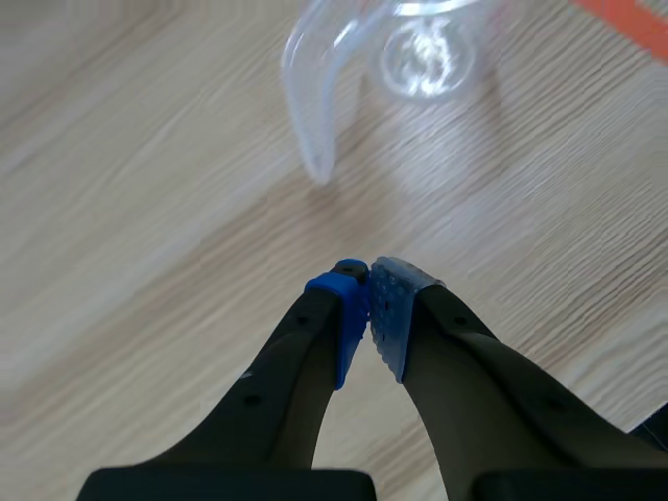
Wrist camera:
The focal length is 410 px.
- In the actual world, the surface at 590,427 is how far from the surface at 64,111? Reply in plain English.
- About 347mm, straight-line.
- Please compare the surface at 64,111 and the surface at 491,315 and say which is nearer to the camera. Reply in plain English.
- The surface at 491,315, it seems.
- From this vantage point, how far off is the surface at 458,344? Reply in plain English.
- I'd estimate 87mm.
